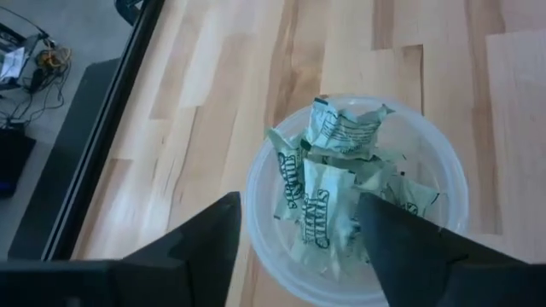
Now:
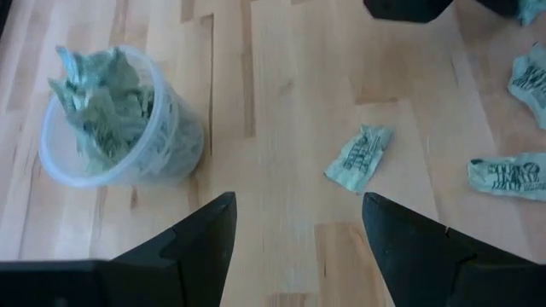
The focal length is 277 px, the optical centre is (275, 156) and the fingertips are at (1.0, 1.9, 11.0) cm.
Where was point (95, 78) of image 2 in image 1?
[349, 144]
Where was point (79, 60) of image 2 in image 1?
[339, 118]
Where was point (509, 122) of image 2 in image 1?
out of view
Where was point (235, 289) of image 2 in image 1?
out of view
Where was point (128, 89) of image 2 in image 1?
[371, 156]
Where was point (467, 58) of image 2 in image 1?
out of view
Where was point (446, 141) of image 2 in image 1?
out of view
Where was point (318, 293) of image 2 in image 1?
out of view
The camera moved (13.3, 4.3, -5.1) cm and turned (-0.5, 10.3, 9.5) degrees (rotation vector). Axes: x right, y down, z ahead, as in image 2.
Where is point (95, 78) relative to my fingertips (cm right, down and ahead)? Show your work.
Same point in image 1: (349, 144)
Lens distortion: small
With the camera's turn undone = (349, 144) rotated by (0.5, -10.3, -9.5) degrees = (295, 134)
Disparity in x = 295 − 95 = 200 px
Pixels from centre = 295 − 275 = 20 px
Depth = (focal length × move right − pixels from centre × move ahead) ÷ disparity = (277 × 13.3 − 20 × (-5.1)) ÷ 200 = (3684.1 − (-102)) ÷ 200 = 3786.1 ÷ 200 = 18.9 cm
Right of the camera = (x − centre x) × depth ÷ focal length = (95 − 275) × 18.9 ÷ 277 = -12.3 cm
Down from the camera = (y − centre y) × depth ÷ focal length = (78 − 156) × 18.9 ÷ 277 = -5.3 cm
From the fingertips = (right, down, depth) − fingertips = (-12.3, -5.3, 18.9) − (1.0, 1.9, 11.0) = (-13.3, -7.2, 7.9) cm
If I closed now, would that point be between the fingertips? no
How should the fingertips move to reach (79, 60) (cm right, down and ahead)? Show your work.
Same point in image 1: (339, 118)
Lens distortion: small
With the camera's turn undone = (339, 118) rotated by (0.5, -10.3, -9.5) degrees = (281, 111)
Disparity in x = 281 − 79 = 202 px
Pixels from centre = 281 − 275 = 6 px
Depth = (focal length × move right − pixels from centre × move ahead) ÷ disparity = (277 × 13.3 − 6 × (-5.1)) ÷ 202 = (3684.1 − (-30.6)) ÷ 202 = 3714.7 ÷ 202 = 18.4 cm
Right of the camera ≈ -13.2 cm
Down from the camera ≈ -6.5 cm
From the fingertips = (right, down, depth) − fingertips = (-13.2, -6.5, 18.4) − (1.0, 1.9, 11.0) = (-14.2, -8.4, 7.4) cm
If I closed now, would that point be between the fingertips? no
